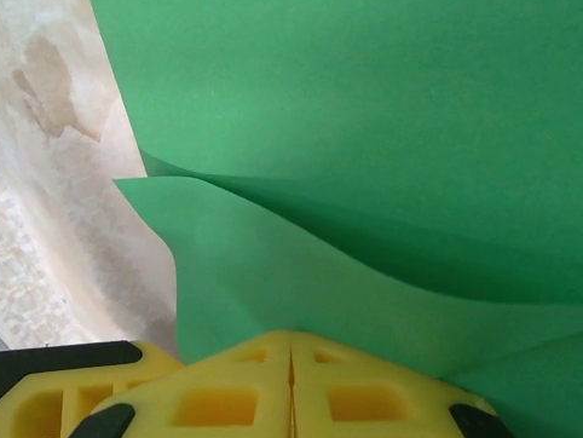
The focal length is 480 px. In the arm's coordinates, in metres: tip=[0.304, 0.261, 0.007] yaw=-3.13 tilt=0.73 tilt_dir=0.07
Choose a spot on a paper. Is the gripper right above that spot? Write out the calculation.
Paper: at (305, 277)
Where the gripper would land: (297, 352)
Offset right in the picture: about 0.003 m
Offset up in the picture: about 0.022 m
Picture right, in the arm's axes = (cos(yaw), sin(yaw)) = (cos(-3.13), sin(-3.13)) = (-1.000, -0.012)
Picture up, in the arm's axes = (-sin(yaw), cos(yaw)) = (0.012, -1.000)
Move = offset right * picture right + offset up * picture up = 0.003 * (-1.000, -0.012) + 0.022 * (0.012, -1.000) = (-0.003, -0.022) m
New position = tip + move = (0.304, 0.261) + (-0.003, -0.022) = (0.301, 0.239) m
Length of the move = sqrt((-0.003)^2 + (-0.022)^2) = 0.022 m
Lined up (within 0.02 m)? 0.022 >= 0.02, so no
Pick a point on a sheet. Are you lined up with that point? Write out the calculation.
Sheet: at (414, 35)
Where the gripper would land: (297, 352)
Offset right in the picture: about 0.019 m
Offset up in the picture: about 0.064 m
Picture right, in the arm's axes = (cos(yaw), sin(yaw)) = (cos(-3.13), sin(-3.13)) = (-1.000, -0.012)
Picture up, in the arm's axes = (-sin(yaw), cos(yaw)) = (0.012, -1.000)
Move = offset right * picture right + offset up * picture up = 0.019 * (-1.000, -0.012) + 0.064 * (0.012, -1.000) = (-0.018, -0.064) m
New position = tip + move = (0.304, 0.261) + (-0.018, -0.064) = (0.286, 0.197) m
Length of the move = sqrt((-0.018)^2 + (-0.064)^2) = 0.066 m
Lined up (within 0.02 m)? 0.066 >= 0.02, so no
